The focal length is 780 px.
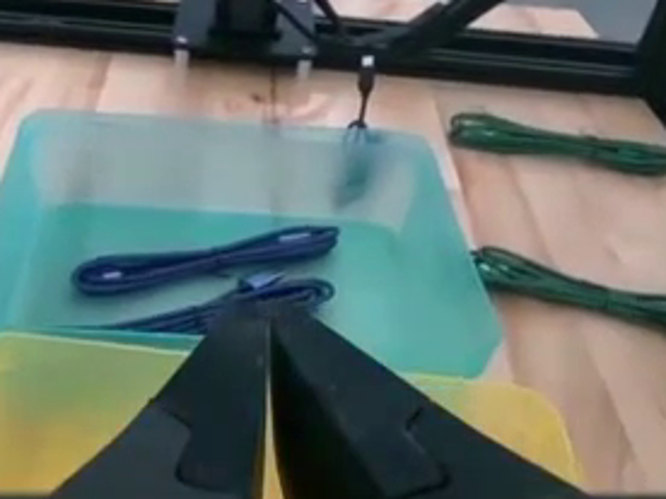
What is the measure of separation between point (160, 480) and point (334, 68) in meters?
0.664

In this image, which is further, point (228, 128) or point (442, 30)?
point (442, 30)

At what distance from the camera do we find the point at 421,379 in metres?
0.355

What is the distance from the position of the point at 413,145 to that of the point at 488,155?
0.143 m

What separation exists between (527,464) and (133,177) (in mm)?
464

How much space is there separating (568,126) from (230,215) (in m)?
0.318

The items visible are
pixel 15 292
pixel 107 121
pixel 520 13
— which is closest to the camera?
pixel 15 292

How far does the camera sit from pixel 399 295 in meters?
0.493

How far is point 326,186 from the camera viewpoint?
52.8cm

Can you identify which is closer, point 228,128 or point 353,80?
point 228,128

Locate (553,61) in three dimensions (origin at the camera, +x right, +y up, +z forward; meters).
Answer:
(0.196, 0.172, 0.742)

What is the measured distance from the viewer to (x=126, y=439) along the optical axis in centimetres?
6.7

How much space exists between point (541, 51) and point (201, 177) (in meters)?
0.389

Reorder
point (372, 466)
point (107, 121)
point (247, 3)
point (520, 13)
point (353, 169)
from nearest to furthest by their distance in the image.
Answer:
1. point (372, 466)
2. point (107, 121)
3. point (353, 169)
4. point (247, 3)
5. point (520, 13)

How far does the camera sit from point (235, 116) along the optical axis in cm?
61.9

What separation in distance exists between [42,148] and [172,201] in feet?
0.306

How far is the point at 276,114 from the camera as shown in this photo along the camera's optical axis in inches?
24.74

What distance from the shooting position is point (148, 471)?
0.203ft

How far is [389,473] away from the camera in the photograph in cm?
6.5

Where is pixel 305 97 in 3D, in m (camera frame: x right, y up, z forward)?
(-0.025, 0.128, 0.659)

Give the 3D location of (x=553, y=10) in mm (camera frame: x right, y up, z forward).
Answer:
(230, 255, 868)

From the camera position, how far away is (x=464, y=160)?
62.0cm

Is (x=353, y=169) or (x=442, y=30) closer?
(x=353, y=169)
